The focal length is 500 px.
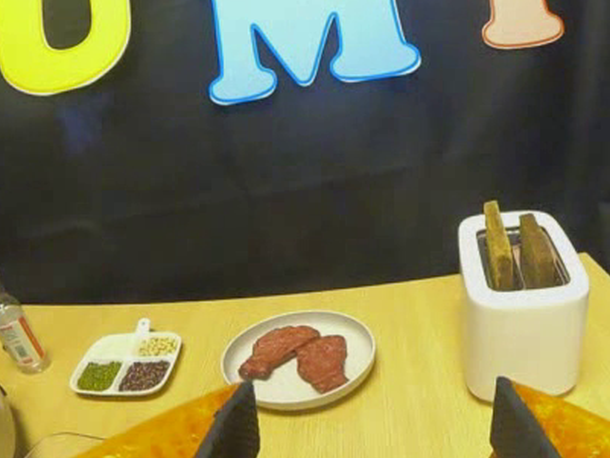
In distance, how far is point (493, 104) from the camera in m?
0.817

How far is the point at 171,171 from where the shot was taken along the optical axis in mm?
854

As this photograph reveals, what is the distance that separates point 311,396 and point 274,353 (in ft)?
0.338

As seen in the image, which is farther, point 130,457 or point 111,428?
point 111,428

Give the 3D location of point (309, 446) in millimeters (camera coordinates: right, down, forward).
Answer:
(-2, 267, 483)

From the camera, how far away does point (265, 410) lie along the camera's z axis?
55.8 centimetres

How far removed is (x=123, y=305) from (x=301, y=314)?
1.306ft

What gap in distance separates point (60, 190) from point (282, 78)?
0.489 metres

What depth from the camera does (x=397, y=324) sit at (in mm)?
681

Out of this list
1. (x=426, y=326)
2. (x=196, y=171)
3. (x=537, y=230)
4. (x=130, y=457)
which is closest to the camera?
(x=130, y=457)

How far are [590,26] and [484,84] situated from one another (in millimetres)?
276

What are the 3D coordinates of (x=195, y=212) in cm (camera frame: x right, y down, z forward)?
(-20.1, -3.2, 88.4)

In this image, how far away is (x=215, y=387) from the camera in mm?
613

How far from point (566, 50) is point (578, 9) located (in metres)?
0.102

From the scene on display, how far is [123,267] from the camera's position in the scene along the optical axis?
0.928 meters

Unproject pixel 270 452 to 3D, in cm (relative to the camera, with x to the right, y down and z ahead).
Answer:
(-4.5, 27.7, 48.4)

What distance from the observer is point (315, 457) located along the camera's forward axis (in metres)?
0.465

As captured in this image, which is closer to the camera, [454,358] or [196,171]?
[454,358]

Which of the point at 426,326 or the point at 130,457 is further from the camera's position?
the point at 426,326

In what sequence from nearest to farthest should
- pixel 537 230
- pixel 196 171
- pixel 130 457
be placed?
1. pixel 130 457
2. pixel 537 230
3. pixel 196 171

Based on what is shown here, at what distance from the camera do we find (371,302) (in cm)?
75.5

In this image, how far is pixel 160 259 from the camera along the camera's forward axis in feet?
3.021

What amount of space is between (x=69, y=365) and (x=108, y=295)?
26.6 centimetres
